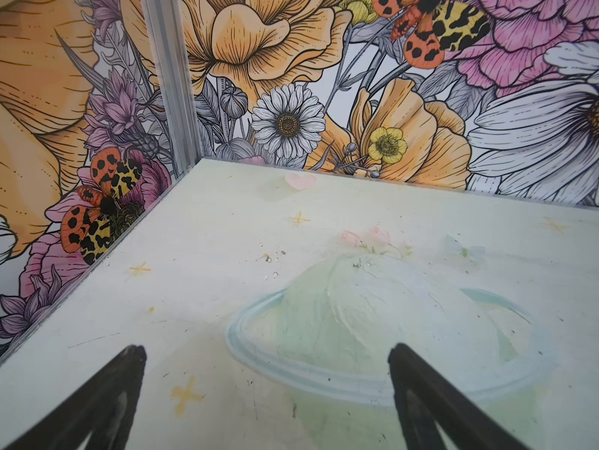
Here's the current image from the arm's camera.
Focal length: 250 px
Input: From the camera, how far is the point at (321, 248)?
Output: Close to 30 centimetres.
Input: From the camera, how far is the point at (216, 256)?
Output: Close to 28 centimetres.
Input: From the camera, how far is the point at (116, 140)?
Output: Close to 31 centimetres.
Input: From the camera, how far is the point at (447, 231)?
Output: Close to 34 centimetres.
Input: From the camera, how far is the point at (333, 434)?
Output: Close to 17 centimetres.
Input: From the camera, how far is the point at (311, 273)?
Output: Close to 27 centimetres.
